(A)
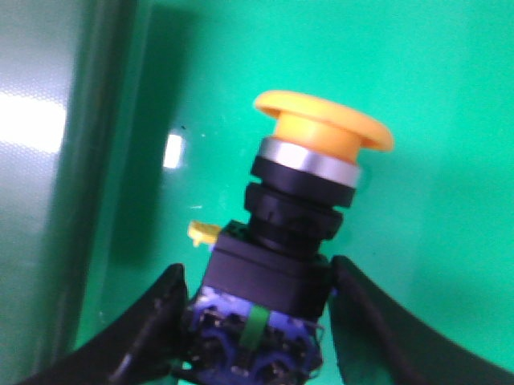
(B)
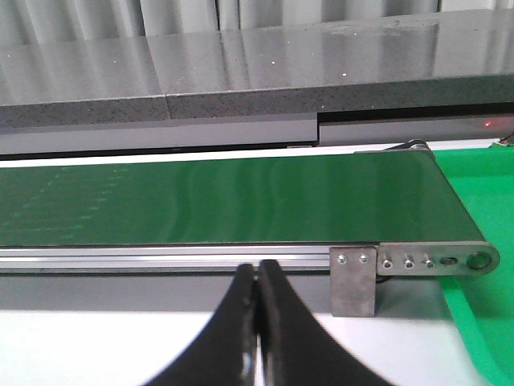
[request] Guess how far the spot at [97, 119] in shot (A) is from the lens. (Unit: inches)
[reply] 4.8
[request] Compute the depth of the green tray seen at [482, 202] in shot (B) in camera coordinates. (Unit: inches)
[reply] 16.7
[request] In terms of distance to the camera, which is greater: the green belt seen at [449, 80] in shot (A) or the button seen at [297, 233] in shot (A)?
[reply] green belt
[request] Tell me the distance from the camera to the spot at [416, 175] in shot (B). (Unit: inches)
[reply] 14.2
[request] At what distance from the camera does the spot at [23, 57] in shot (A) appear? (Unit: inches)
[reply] 4.3
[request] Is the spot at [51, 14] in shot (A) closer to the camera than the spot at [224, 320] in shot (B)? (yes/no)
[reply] no
